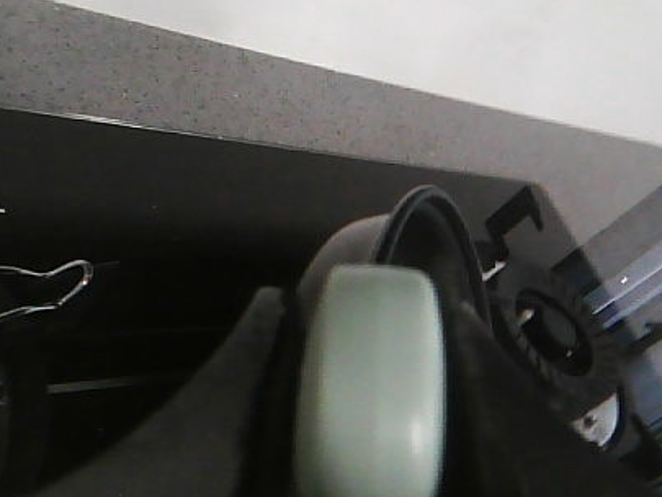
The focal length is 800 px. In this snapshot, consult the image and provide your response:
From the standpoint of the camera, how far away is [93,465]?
75 mm

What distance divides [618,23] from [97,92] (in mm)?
488

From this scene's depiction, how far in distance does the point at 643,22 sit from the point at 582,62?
2.62 inches

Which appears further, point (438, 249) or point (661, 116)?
point (661, 116)

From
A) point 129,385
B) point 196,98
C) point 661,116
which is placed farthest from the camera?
point 661,116

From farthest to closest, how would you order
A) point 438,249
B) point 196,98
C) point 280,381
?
point 196,98
point 438,249
point 280,381

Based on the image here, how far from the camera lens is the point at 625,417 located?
580mm

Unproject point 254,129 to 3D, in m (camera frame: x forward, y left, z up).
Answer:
(0.555, 0.054, 0.082)

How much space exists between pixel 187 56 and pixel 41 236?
0.205 meters

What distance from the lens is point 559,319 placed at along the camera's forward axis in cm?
56.6

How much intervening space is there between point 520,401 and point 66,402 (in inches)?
12.12

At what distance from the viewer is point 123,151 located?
18.45 inches

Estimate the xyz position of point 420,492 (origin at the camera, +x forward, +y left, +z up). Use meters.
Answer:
(0.091, -0.010, -0.027)

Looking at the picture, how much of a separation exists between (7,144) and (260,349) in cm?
36.3

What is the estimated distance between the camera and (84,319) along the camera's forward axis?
39.2 cm

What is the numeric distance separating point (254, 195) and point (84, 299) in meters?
0.148

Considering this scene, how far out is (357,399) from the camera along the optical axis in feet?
0.302

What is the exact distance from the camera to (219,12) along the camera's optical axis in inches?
22.10

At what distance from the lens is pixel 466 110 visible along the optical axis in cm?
76.1

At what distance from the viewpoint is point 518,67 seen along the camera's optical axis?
0.741 m

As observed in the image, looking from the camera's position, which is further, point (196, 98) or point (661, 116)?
point (661, 116)

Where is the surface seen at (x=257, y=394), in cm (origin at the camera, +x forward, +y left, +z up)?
(9.2, 0.8, -1.6)

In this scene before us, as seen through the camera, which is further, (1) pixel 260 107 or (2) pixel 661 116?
(2) pixel 661 116
